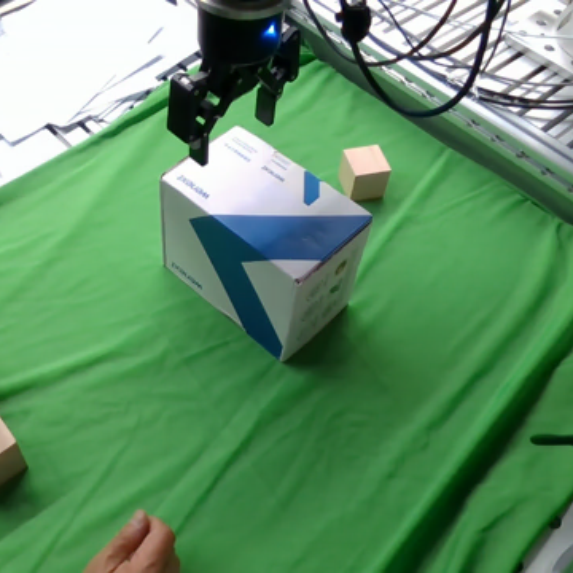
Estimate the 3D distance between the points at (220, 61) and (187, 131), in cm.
6.8
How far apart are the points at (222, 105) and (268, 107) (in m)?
0.09
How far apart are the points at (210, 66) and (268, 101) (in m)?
0.11
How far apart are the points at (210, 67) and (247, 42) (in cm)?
4.4
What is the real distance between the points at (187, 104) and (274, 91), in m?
0.12
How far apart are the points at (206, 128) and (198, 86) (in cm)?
5.1
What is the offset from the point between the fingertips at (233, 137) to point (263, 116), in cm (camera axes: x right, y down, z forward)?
3.2, -2.4, 1.4
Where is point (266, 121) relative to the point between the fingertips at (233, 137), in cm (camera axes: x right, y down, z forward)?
3.5, -1.9, 1.4
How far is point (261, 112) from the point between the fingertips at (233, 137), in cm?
4.3
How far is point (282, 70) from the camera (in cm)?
73.1
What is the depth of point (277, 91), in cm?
72.7
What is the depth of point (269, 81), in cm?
70.0
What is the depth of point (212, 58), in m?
0.64
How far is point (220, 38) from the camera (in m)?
0.62
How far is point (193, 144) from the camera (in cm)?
70.3
